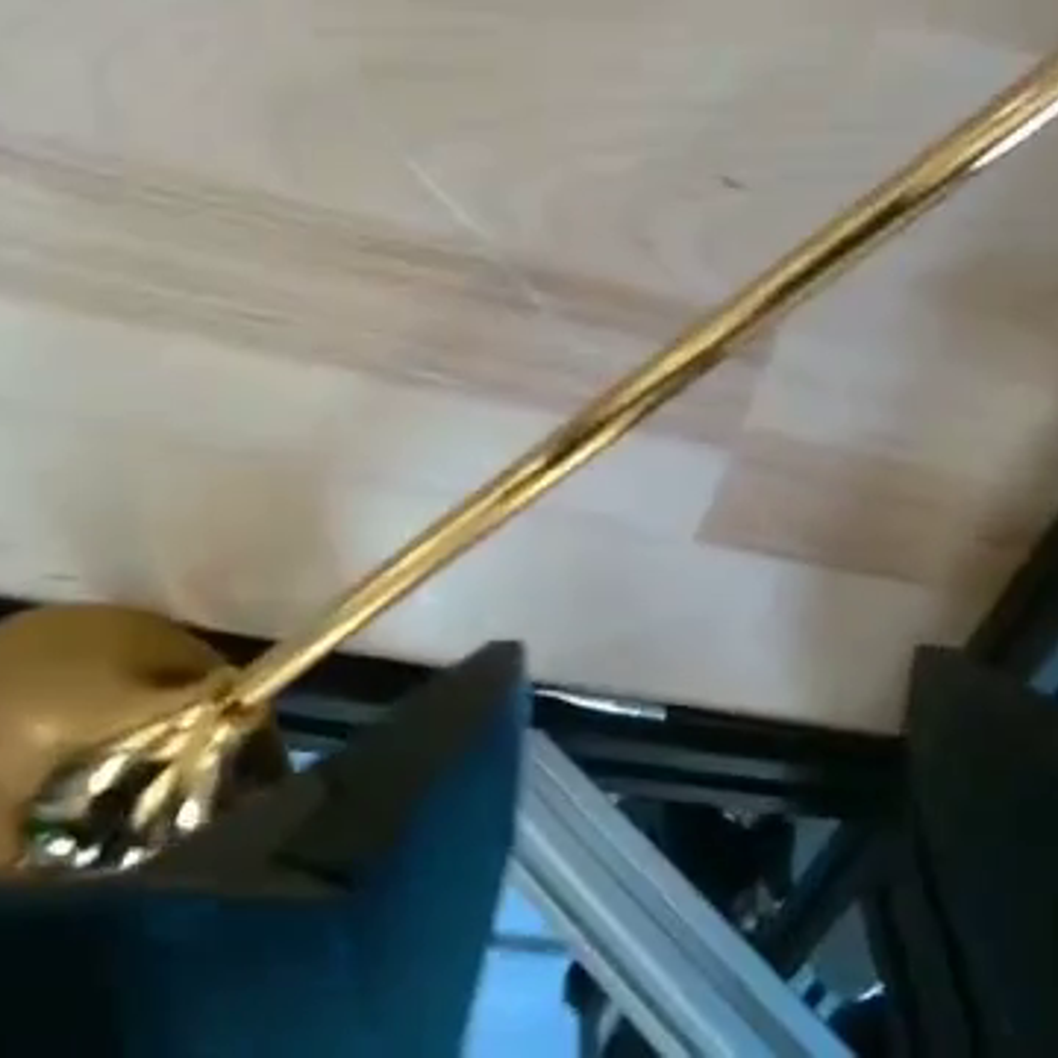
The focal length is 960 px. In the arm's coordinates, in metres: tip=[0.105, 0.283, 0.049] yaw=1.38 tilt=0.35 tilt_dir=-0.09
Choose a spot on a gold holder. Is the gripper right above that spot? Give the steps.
Gold holder: pixel (95, 736)
Going straight down, the gripper lands at: (688, 388)
Error right in the image ≈ -0.097 m
Error up in the image ≈ -0.041 m
Image right, in the arm's axes = (cos(yaw), sin(yaw)) = (cos(1.38), sin(1.38)) = (0.190, 0.982)
Image up, in the arm's axes = (-sin(yaw), cos(yaw)) = (-0.982, 0.190)
Move = error right · image right + error up · image up = -0.097 · (0.190, 0.982) + (-0.041) · (-0.982, 0.190) = (0.022, -0.103) m
Target = tip + move = (0.105, 0.283) + (0.022, -0.103) = (0.127, 0.180) m
Distance to move = √(0.022² + (-0.103)²) = 0.105 m
Lined up (within 0.02 m)? 0.105 ≥ 0.02, so no
